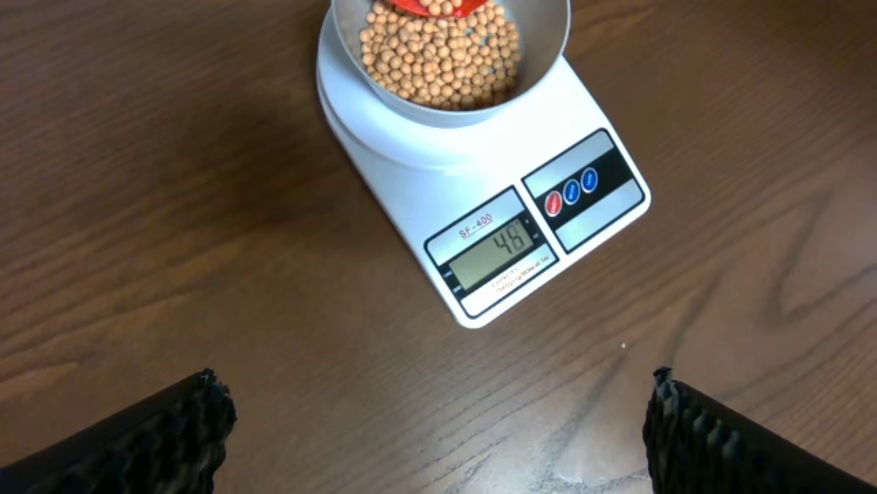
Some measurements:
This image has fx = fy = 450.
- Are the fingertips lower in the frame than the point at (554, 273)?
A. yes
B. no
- A
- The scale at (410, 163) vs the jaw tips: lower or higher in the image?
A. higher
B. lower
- A
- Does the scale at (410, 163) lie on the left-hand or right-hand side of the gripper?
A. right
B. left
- B
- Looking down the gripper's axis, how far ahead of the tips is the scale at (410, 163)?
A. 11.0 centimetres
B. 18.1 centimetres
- B
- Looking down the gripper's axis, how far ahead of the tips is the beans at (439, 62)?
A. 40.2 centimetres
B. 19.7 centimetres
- B
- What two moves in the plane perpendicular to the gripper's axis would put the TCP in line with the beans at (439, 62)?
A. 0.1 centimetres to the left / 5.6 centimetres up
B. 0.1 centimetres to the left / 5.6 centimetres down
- A
